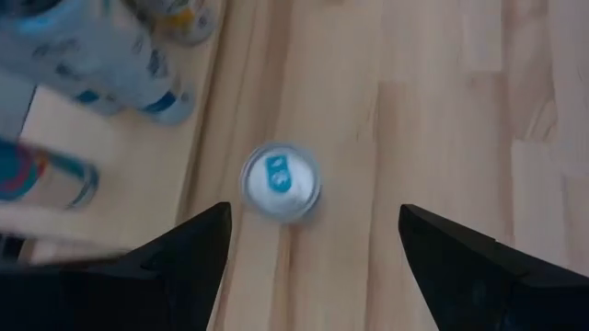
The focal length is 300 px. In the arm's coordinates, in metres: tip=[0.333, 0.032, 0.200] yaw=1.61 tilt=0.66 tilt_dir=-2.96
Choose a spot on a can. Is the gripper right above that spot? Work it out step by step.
Can: pixel (281, 179)
Where the gripper would land: (329, 247)
Error right in the image: about -0.028 m
Error up in the image: about 0.034 m
Image right, in the arm's axes = (cos(yaw), sin(yaw)) = (cos(1.61), sin(1.61)) = (-0.039, 0.999)
Image up, in the arm's axes = (-sin(yaw), cos(yaw)) = (-0.999, -0.039)
Move = error right * image right + error up * image up = -0.028 * (-0.039, 0.999) + 0.034 * (-0.999, -0.039) = (-0.033, -0.029) m
New position = tip + move = (0.333, 0.032) + (-0.033, -0.029) = (0.300, 0.003) m
Distance to move = sqrt((-0.033)^2 + (-0.029)^2) = 0.044 m
Lined up (within 0.02 m)? 0.044 >= 0.02, so no
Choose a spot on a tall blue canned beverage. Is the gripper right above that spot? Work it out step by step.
Tall blue canned beverage: pixel (48, 179)
Where the gripper would land: (329, 247)
Error right in the image: about -0.223 m
Error up in the image: about 0.048 m
Image right, in the arm's axes = (cos(yaw), sin(yaw)) = (cos(1.61), sin(1.61)) = (-0.039, 0.999)
Image up, in the arm's axes = (-sin(yaw), cos(yaw)) = (-0.999, -0.039)
Move = error right * image right + error up * image up = -0.223 * (-0.039, 0.999) + 0.048 * (-0.999, -0.039) = (-0.039, -0.225) m
New position = tip + move = (0.333, 0.032) + (-0.039, -0.225) = (0.294, -0.193) m
Distance to move = sqrt((-0.039)^2 + (-0.225)^2) = 0.228 m
Lined up (within 0.02 m)? 0.228 >= 0.02, so no
